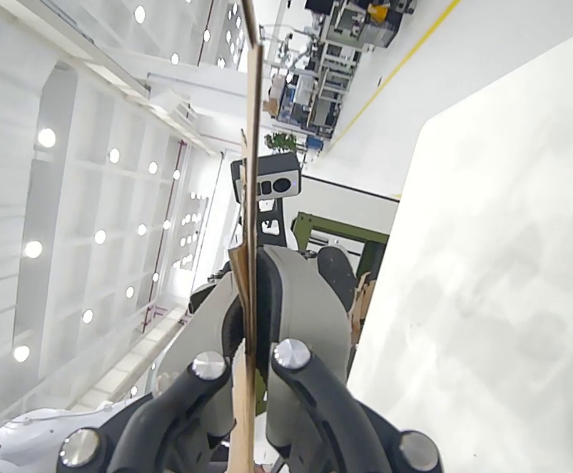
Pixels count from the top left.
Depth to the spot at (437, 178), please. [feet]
1.9 feet
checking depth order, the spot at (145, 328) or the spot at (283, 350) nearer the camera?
The spot at (283, 350)
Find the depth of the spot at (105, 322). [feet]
20.6 feet
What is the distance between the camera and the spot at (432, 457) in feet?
0.2 feet
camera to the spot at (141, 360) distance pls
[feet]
21.2 feet
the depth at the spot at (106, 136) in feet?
18.1 feet
